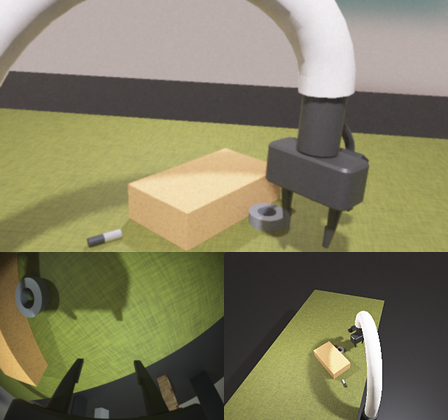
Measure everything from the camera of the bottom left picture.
**Does the camera see the point at column 86, row 383 from a shorter distance than the point at column 196, row 347? (Y/N)**
Y.

**How far away from the viewer does the point at column 179, row 369 sit?**
1.328 metres.

**how far the point at column 100, row 341 from the point at column 86, row 383**
0.141 metres.

